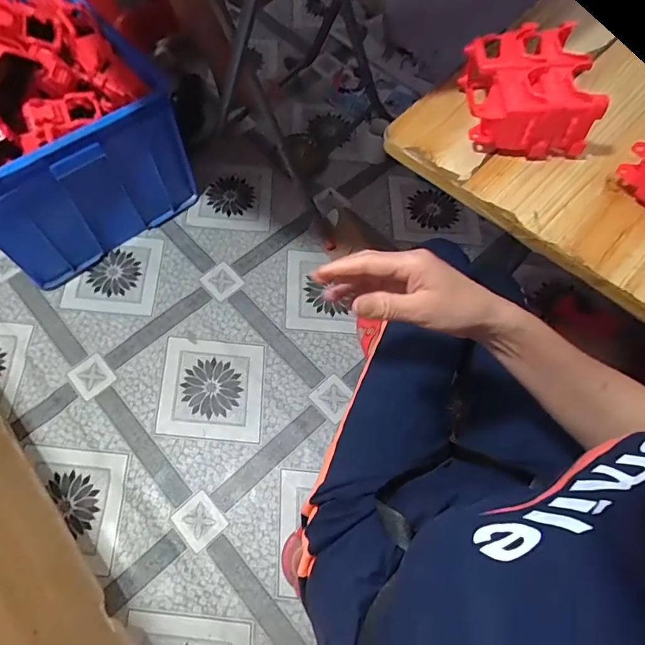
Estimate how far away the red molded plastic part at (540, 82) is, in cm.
58.5
